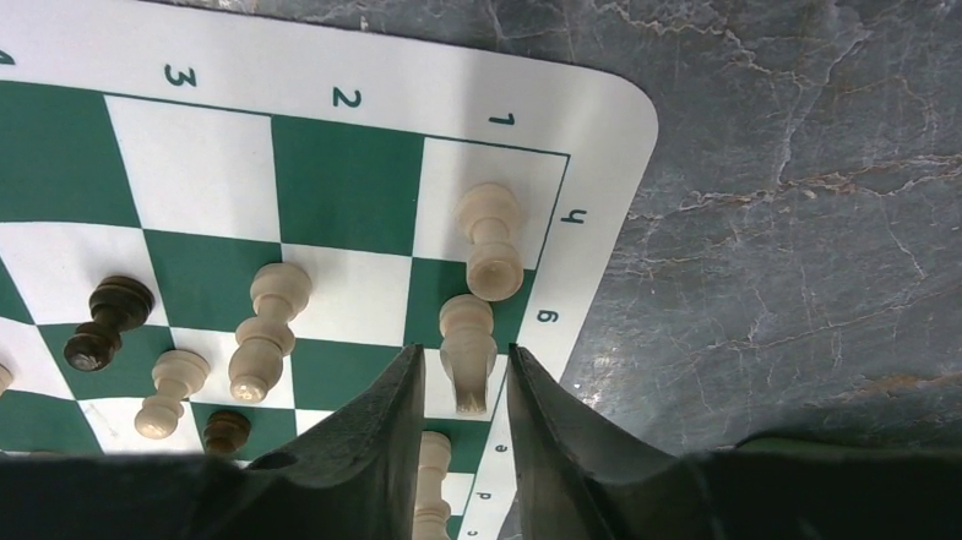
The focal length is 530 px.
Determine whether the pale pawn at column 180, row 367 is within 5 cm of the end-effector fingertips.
No
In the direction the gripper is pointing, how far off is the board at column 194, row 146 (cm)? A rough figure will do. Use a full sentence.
The forward distance from the fingertips along the tool axis to the board at column 194, row 146 is 3 cm.
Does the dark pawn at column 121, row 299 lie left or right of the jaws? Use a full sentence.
To center on the dark pawn at column 121, row 299, the arm must translate left.
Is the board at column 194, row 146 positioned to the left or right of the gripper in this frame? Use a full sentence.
Compared with the jaws, the board at column 194, row 146 is off to the left.
